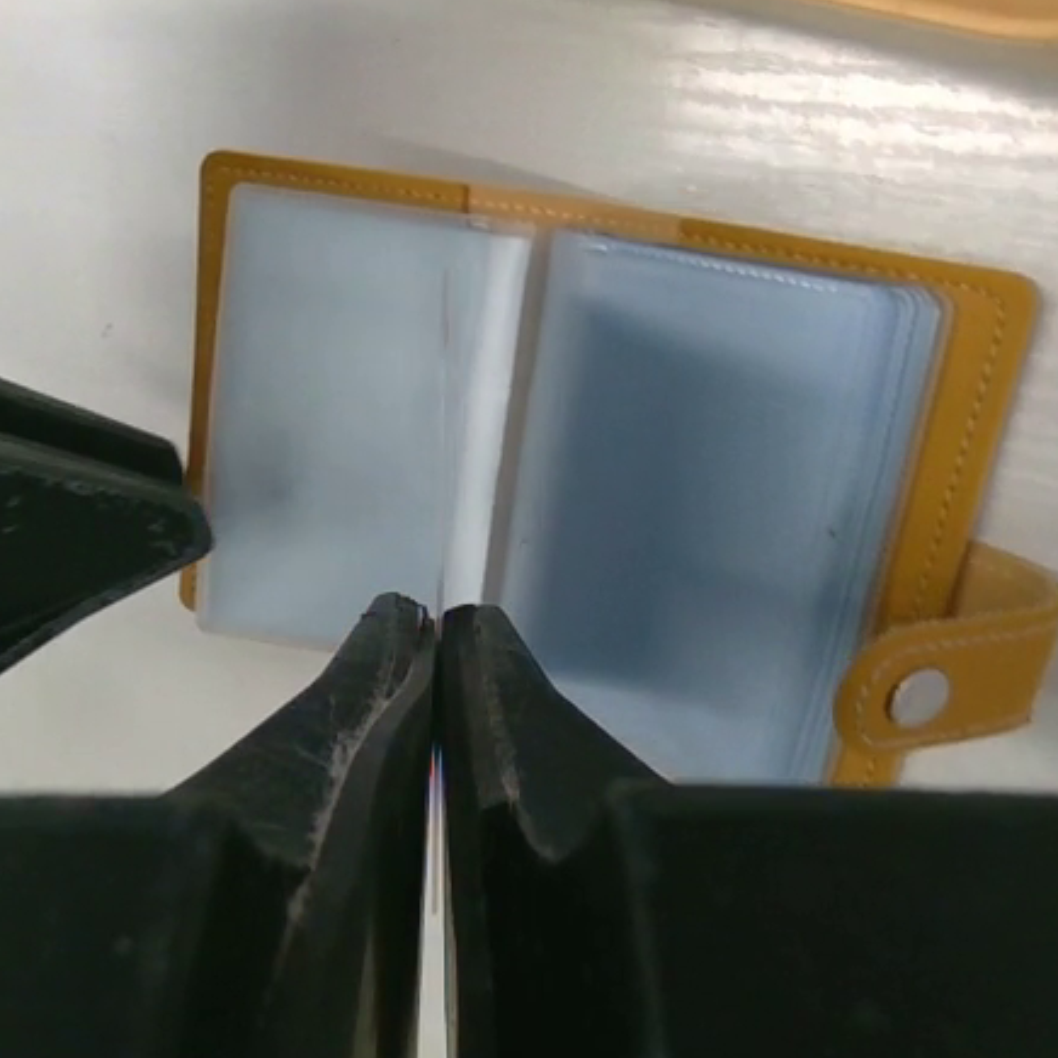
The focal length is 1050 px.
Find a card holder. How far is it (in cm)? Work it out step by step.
Location: (624, 421)
Opposite edges: (191, 428), (968, 534)
Apparent span = √((968 − 191)² + (534 − 428)²) = 784 px
Actual span ≈ 14.6 cm
Depth = focal length × actual span ÷ apparent span = 1050 × 14.6 ÷ 784 = 19.6 cm
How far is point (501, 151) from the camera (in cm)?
20.5
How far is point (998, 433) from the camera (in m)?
0.162
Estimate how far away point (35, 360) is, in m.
0.312
